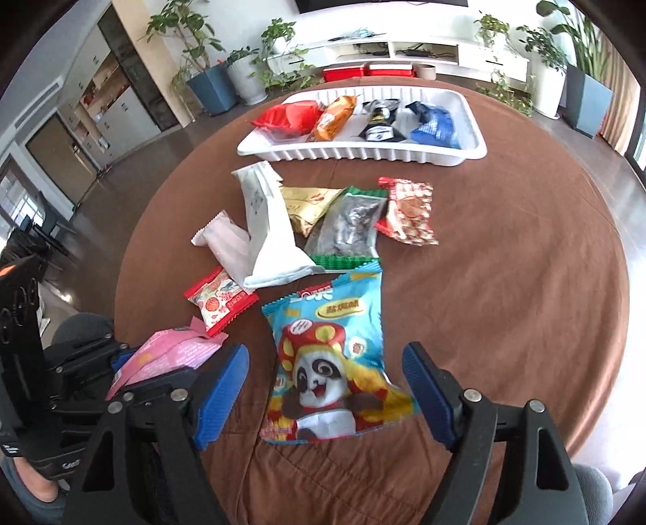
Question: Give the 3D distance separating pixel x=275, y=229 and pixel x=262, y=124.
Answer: That's roughly 20.0 cm.

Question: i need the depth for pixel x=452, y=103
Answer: 24.3 cm or so.

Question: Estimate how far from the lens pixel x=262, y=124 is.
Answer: Approximately 25.8 cm.

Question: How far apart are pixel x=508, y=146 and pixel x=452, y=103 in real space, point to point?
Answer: The distance is about 10.3 cm.

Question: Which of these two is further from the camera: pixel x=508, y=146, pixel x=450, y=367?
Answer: Pixel x=508, y=146 is the farther one.

